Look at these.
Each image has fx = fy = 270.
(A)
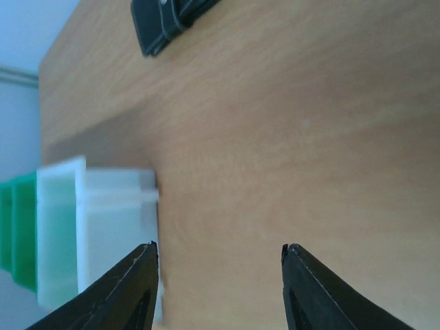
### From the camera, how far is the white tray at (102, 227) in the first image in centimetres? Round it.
22 centimeters.

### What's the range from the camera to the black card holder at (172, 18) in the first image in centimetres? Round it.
23 centimeters.

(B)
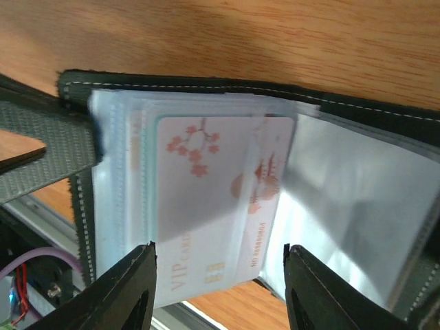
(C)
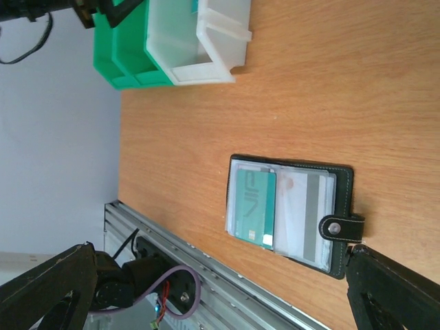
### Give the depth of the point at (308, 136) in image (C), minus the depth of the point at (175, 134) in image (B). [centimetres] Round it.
18 centimeters.

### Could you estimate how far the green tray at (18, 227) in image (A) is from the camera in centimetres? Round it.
37 centimeters.

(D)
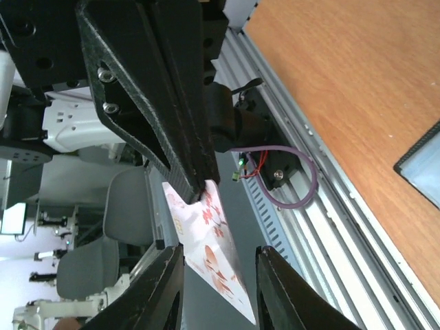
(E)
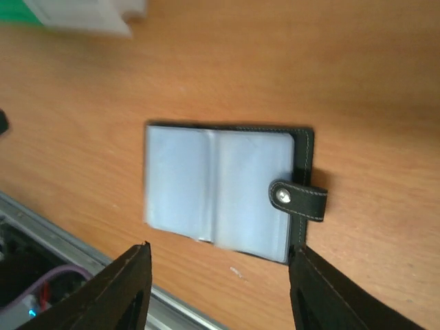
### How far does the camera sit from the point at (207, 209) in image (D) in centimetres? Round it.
10 centimeters.

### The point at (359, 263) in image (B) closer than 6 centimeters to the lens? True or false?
False.

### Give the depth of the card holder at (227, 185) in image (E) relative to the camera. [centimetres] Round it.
21 centimeters.

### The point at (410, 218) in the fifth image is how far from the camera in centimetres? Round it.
16 centimeters.

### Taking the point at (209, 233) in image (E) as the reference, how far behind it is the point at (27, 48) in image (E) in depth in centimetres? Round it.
12 centimeters.

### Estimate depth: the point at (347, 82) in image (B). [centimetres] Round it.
10 centimeters.

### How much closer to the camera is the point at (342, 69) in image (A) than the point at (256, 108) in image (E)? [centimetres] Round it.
5 centimeters.

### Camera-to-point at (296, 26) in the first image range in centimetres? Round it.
17 centimeters.

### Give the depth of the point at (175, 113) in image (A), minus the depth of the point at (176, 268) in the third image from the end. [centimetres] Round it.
-18 centimeters.

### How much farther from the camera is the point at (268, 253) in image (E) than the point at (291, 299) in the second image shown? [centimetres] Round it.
11 centimeters.

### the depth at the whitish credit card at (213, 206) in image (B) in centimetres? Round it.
11 centimeters.

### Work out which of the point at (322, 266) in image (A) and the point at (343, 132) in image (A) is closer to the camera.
The point at (322, 266) in image (A).

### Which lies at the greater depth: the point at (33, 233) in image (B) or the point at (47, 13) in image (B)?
The point at (33, 233) in image (B).

